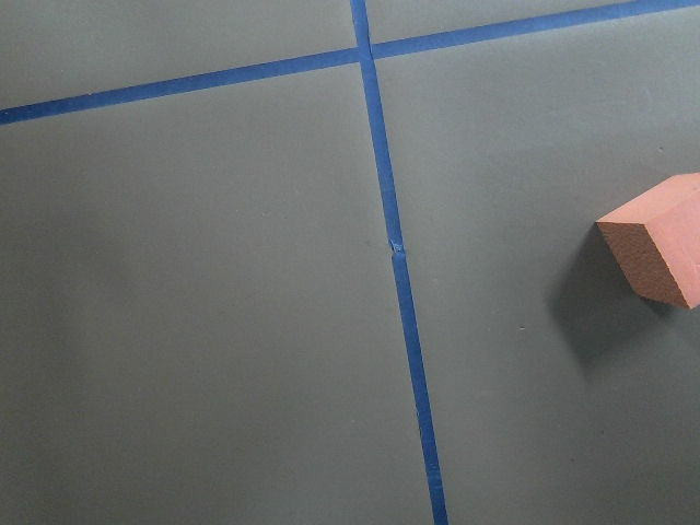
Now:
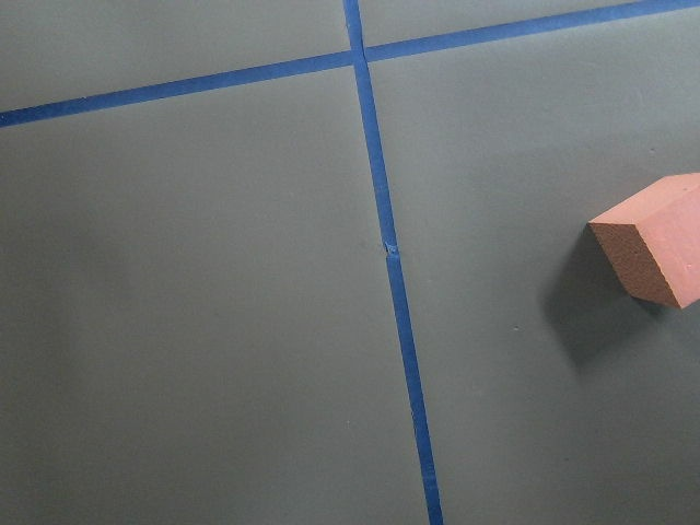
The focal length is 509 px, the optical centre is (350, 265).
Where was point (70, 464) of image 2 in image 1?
[74, 462]
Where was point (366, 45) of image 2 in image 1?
[373, 42]
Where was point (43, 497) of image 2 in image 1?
[46, 495]
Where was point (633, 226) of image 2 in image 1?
[642, 226]
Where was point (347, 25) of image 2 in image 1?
[353, 22]
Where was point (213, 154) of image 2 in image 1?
[218, 152]
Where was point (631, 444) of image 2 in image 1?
[637, 445]
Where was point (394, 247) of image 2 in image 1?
[399, 246]
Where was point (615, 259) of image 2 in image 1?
[622, 259]
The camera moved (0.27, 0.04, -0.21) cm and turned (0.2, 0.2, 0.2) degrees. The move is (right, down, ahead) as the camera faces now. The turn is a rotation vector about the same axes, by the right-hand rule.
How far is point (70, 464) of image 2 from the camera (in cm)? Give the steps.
Match in image 1: (74, 462)
Lens distortion: small
Corrected for the turn = (74, 462) rotated by (-0.2, -0.2, -0.2) degrees = (72, 465)
Disparity in x = 72 − 70 = 2 px, too small to triangulate
Estimated depth ≈ 36.4 cm
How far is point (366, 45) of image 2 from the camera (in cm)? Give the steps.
Match in image 1: (373, 42)
Lens distortion: small
Corrected for the turn = (373, 42) rotated by (-0.2, -0.2, -0.2) degrees = (370, 44)
Disparity in x = 370 − 366 = 4 px, too small to triangulate
Estimated depth ≈ 34.6 cm
